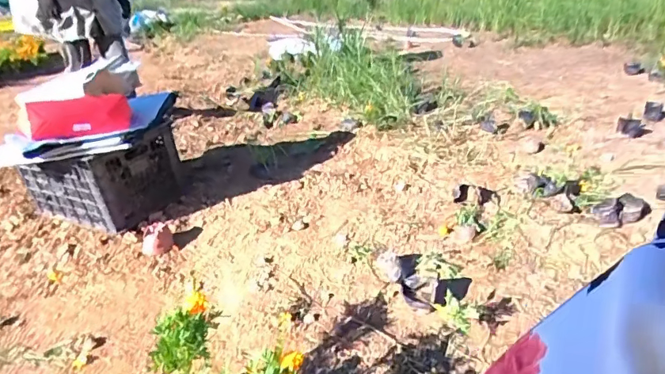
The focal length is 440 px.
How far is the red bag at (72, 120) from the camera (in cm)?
126.4
